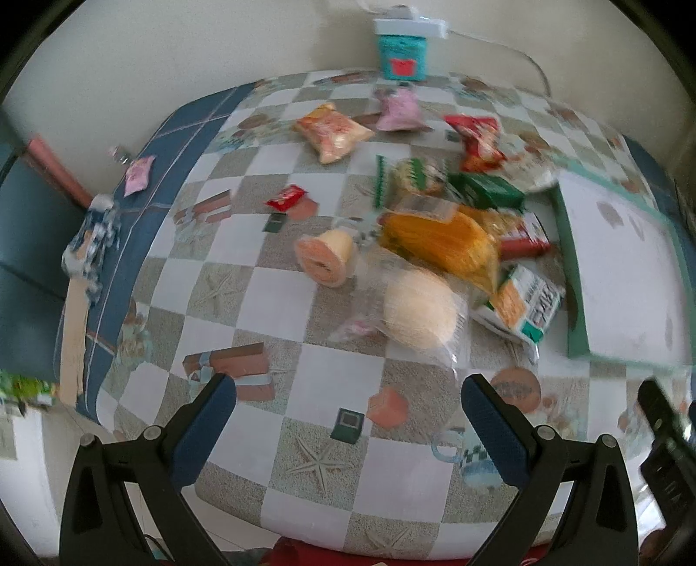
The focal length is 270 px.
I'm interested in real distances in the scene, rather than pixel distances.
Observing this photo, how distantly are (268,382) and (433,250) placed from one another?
15.9cm

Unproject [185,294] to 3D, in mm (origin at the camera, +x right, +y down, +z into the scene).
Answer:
(-169, -4, 243)

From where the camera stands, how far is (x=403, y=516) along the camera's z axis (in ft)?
0.477

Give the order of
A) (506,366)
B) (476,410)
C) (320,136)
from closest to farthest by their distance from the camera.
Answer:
1. (476,410)
2. (506,366)
3. (320,136)

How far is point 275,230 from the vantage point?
252mm

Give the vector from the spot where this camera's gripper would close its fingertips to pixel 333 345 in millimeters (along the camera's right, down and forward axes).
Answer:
(-10, 1, 75)

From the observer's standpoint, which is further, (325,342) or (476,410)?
(325,342)

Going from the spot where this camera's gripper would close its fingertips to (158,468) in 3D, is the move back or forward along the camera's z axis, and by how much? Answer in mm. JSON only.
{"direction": "back", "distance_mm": 84}

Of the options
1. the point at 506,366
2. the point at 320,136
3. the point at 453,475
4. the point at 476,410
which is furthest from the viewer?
the point at 320,136

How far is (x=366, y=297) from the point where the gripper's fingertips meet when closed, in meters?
0.069

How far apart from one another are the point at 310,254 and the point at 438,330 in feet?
0.361

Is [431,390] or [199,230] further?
[199,230]

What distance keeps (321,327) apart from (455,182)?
19.3 centimetres

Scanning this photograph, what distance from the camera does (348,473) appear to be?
0.164 metres

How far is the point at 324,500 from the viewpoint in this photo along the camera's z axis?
15.7 centimetres

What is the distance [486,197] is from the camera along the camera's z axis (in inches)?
7.01

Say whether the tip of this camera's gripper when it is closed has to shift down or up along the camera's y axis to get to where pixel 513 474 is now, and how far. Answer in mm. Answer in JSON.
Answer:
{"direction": "down", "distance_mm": 20}

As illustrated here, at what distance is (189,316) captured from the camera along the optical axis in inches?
9.18

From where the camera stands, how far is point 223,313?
9.00 inches

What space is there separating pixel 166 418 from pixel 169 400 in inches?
0.73

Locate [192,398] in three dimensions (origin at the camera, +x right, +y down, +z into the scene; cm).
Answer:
(-14.1, 9.0, 20.2)

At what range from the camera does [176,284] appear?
250 millimetres

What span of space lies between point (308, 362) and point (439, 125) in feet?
1.062

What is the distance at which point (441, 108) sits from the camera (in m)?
0.294

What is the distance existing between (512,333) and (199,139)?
52.1 centimetres

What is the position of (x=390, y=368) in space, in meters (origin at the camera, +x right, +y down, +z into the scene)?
(0.032, 0.052, 0.193)

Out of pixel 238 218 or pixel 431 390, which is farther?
pixel 238 218
